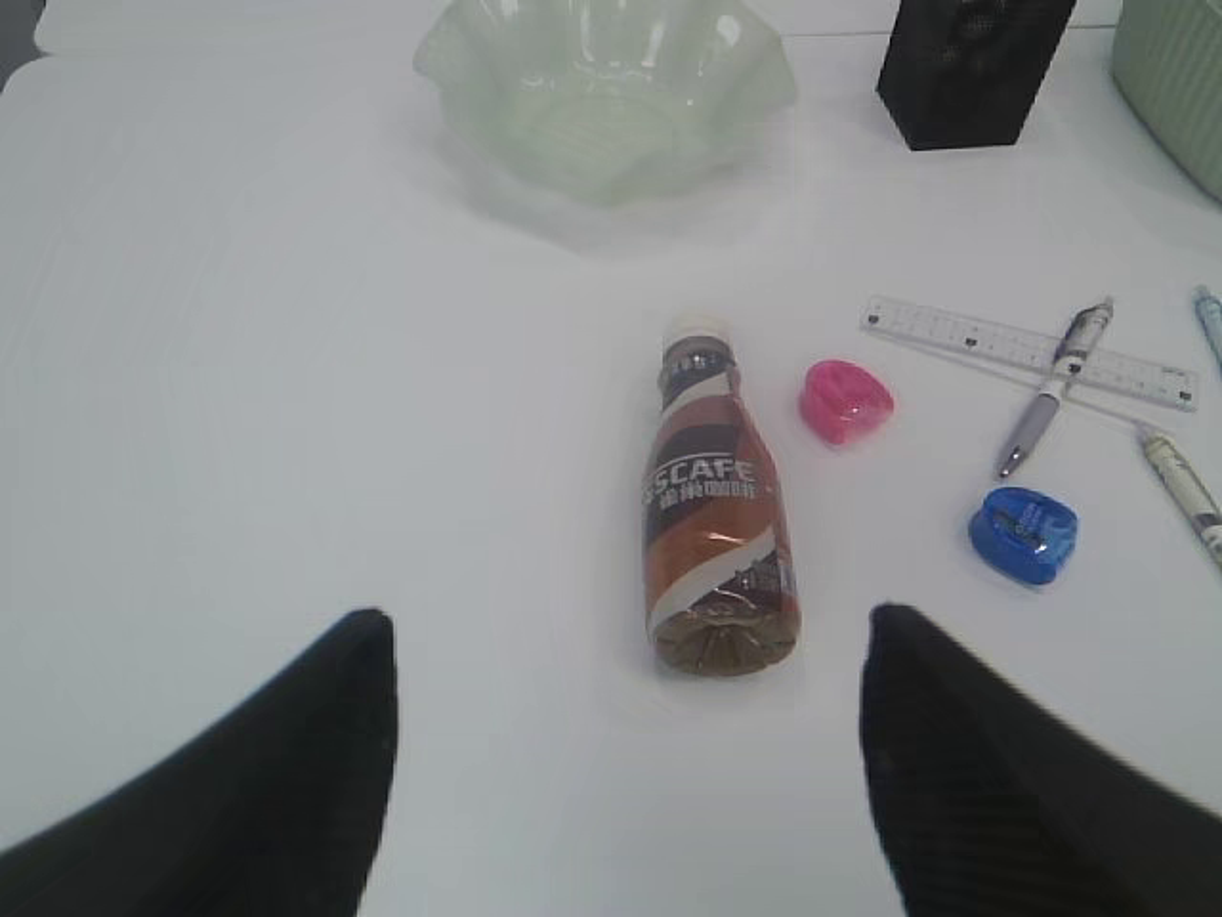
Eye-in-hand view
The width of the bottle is 5.3 centimeters.
